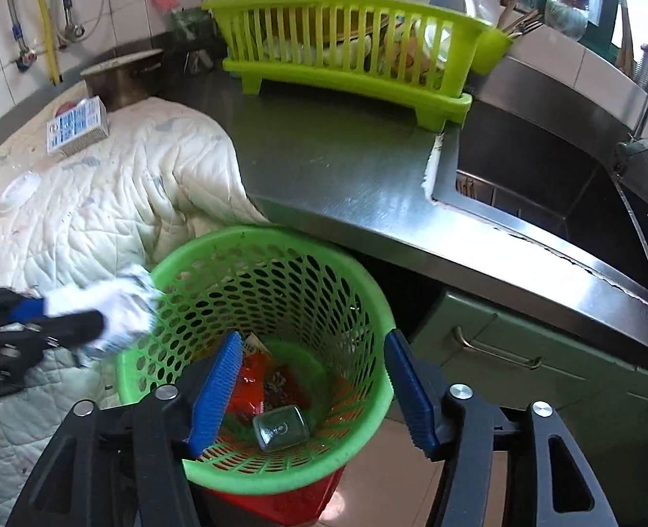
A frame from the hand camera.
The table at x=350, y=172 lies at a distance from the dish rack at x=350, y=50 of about 189 mm.
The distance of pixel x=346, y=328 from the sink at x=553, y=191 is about 601 mm.
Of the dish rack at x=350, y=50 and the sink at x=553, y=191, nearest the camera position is the dish rack.
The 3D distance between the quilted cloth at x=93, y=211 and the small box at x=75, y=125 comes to 212 mm.
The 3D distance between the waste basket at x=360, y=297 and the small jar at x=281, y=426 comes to 158 mm.
